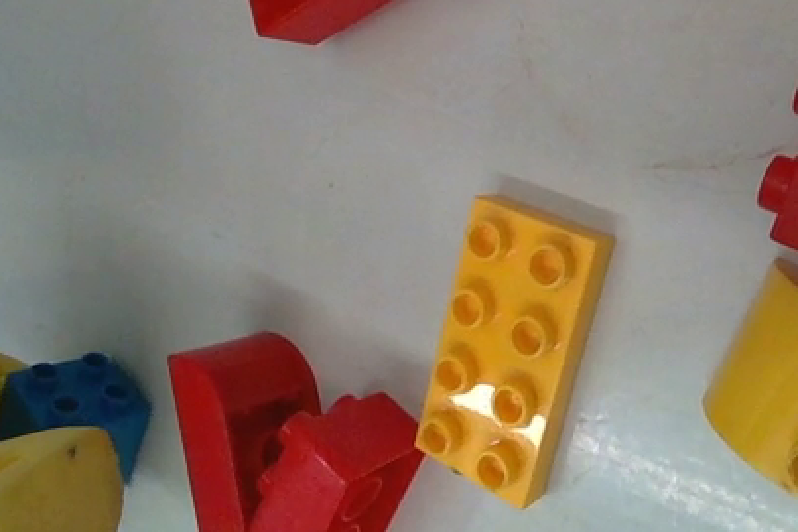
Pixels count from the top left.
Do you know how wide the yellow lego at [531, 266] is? about 0.032 metres
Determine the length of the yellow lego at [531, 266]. about 0.061 metres
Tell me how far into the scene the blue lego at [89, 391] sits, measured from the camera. about 0.248 metres
